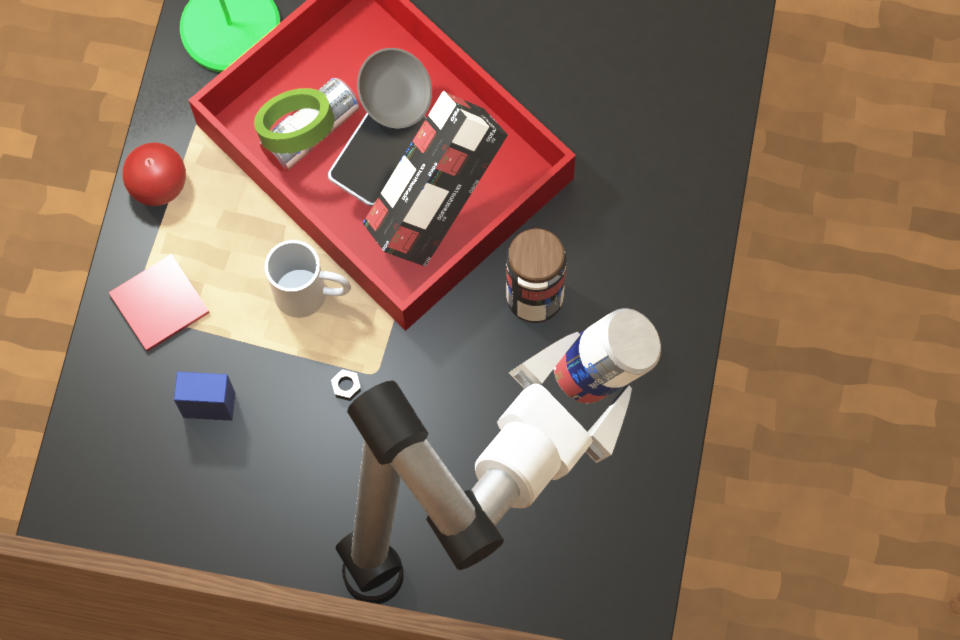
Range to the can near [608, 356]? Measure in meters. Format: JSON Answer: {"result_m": 2.10}
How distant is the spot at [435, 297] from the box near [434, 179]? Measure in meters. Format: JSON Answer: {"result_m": 0.16}
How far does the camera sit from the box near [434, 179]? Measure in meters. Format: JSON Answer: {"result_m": 2.44}
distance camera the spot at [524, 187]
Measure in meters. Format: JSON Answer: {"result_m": 2.59}
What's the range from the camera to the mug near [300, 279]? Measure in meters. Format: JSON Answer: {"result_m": 2.55}
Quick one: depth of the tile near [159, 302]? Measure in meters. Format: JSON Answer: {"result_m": 2.53}
